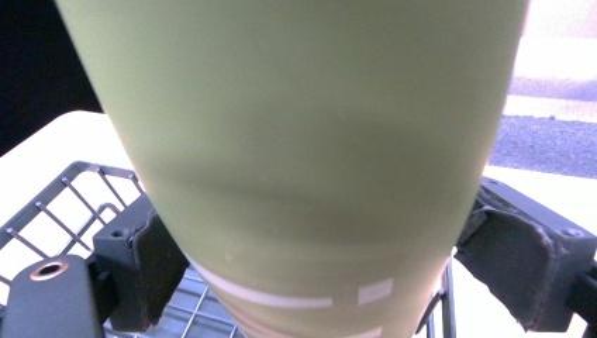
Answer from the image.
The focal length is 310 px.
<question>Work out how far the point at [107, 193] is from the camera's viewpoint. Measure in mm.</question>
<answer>About 329 millimetres from the camera.</answer>
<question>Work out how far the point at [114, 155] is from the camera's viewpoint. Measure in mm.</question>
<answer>About 373 millimetres from the camera.</answer>
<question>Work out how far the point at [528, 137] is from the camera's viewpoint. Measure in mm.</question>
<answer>About 1278 millimetres from the camera.</answer>
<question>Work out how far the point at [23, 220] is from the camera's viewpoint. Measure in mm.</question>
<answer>About 175 millimetres from the camera.</answer>
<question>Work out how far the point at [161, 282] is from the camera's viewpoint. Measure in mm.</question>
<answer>About 75 millimetres from the camera.</answer>
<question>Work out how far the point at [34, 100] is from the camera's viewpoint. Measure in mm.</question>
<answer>About 971 millimetres from the camera.</answer>
